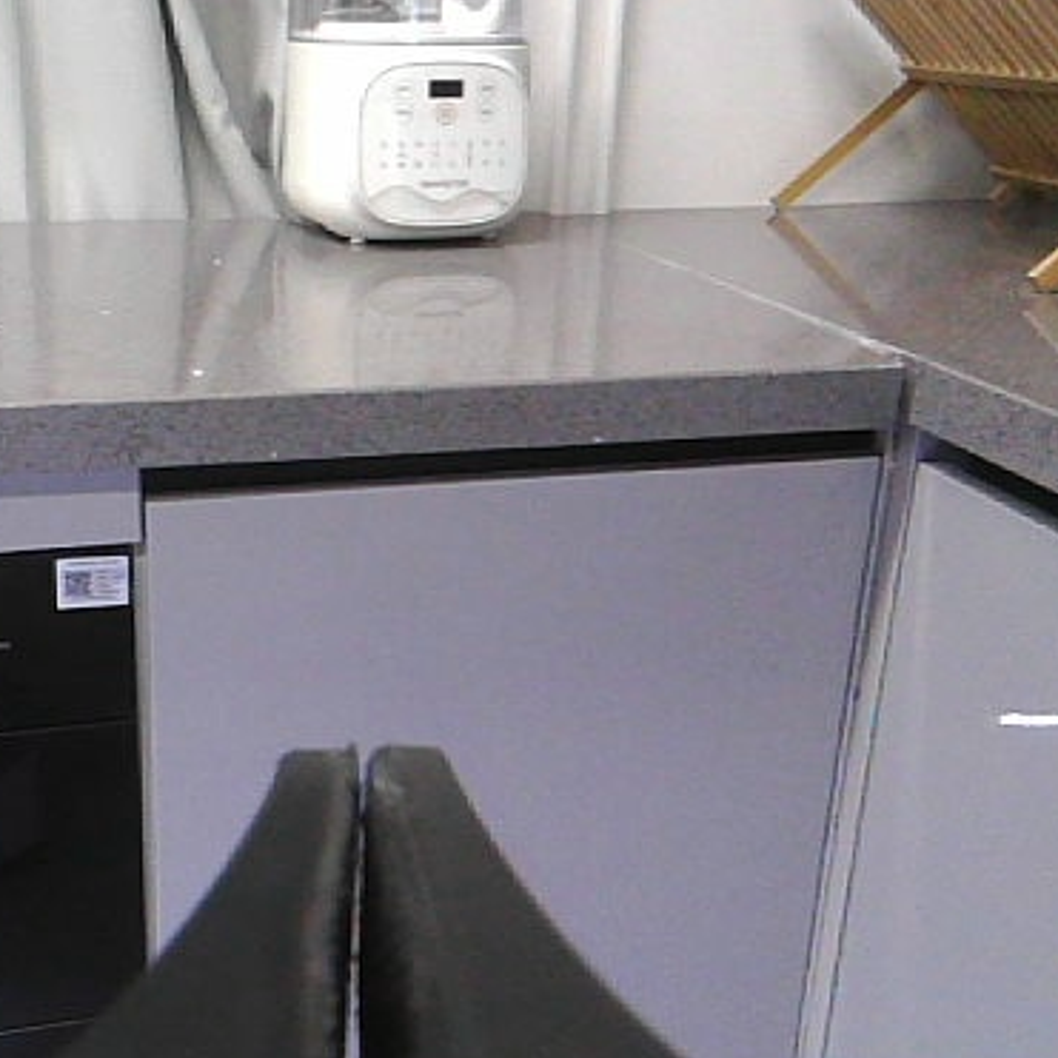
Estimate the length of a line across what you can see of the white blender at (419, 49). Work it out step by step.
Physical size ≈ 20.0 cm
Edges: (289, 49), (526, 49)
Size in pixels = 526 − 289 = 237 px
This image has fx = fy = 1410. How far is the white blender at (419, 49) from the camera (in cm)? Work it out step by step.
Depth = focal length × physical size ÷ size in pixels = 1410 × 20.0 ÷ 237 = 119.0 cm
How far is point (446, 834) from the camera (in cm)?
10.0
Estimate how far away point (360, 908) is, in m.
0.10
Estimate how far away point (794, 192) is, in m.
1.43
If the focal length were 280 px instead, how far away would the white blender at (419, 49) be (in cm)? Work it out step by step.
Depth = focal length × physical size ÷ size in pixels = 280 × 20.0 ÷ 237 = 23.6 cm
